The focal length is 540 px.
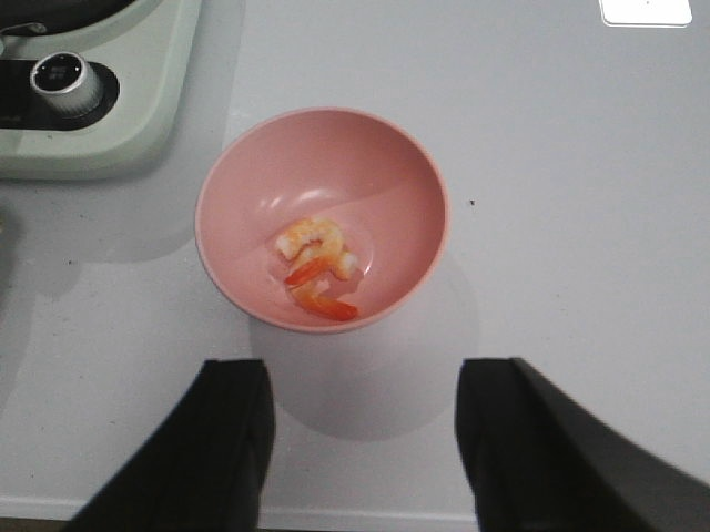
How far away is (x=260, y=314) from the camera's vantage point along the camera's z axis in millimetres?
267

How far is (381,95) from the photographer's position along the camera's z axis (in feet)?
1.291

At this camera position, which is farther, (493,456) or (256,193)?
(256,193)

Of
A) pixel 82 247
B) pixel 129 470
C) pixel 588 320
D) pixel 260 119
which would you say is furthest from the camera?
pixel 260 119

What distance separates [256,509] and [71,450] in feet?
0.832

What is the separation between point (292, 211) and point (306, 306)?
0.212 feet

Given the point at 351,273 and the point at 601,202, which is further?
the point at 601,202

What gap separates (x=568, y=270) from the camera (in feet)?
1.096

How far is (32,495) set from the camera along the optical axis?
292mm

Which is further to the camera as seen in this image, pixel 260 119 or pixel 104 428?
pixel 260 119

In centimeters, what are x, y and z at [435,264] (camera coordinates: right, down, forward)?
(4.2, 0.6, 27.1)

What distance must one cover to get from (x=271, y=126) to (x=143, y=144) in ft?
0.253

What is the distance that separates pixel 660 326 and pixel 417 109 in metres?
0.207

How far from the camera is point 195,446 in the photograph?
0.084 m

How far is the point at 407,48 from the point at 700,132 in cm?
21.0

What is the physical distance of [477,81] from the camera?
15.59 inches

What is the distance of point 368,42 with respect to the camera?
414mm

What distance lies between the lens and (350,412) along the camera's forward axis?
0.304m

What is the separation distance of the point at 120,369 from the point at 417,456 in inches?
6.92

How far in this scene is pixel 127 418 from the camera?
1.007 ft

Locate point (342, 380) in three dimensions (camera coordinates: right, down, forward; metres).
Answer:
(-0.005, 0.073, 0.312)

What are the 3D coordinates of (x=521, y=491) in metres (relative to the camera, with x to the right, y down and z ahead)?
(0.024, 0.034, 0.078)

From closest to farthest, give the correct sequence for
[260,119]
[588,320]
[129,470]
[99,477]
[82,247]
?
[129,470]
[99,477]
[588,320]
[82,247]
[260,119]
